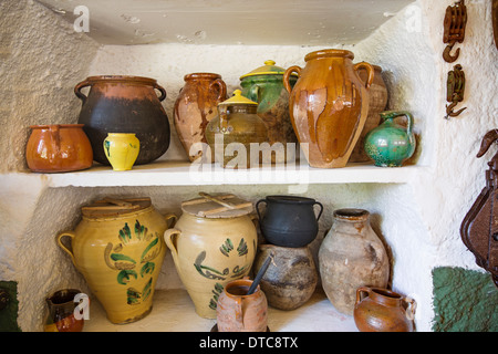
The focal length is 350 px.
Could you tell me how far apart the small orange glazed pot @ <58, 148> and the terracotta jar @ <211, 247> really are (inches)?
21.0in
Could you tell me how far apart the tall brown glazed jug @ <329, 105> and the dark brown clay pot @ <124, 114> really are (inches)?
24.6in
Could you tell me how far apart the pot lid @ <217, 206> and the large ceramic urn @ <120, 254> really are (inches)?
13.5in
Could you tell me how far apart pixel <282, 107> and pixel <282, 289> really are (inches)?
24.2in
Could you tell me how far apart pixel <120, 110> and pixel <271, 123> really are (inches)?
19.2in
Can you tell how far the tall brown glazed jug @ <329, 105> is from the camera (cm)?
100.7cm
